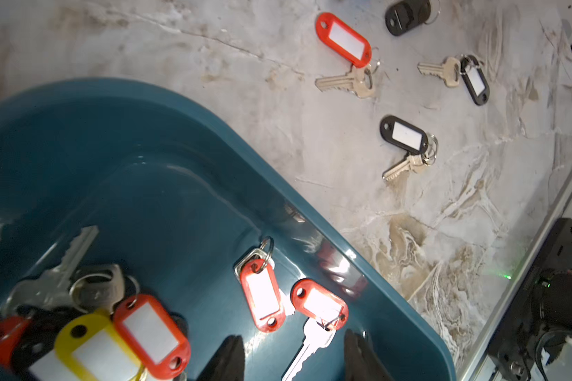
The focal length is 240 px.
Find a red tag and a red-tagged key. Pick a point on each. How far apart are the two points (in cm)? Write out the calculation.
Red tag: pixel (316, 303), depth ≈ 16.7 cm
Red-tagged key: pixel (335, 32), depth ≈ 17.4 cm
Difference across the image ≈ 18.5 cm
Depth difference = 17.4 - 16.7 = 0.7 cm
Distance = √(difference across the image² + depth difference²) = √(18.5² + 0.7²) = 18.5 cm
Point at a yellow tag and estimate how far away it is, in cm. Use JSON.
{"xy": [93, 352], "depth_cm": 11.6}
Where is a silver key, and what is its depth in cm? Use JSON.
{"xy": [319, 337], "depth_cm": 17.4}
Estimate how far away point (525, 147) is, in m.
0.274
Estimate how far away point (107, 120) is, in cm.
8.5
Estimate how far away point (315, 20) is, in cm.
17.1
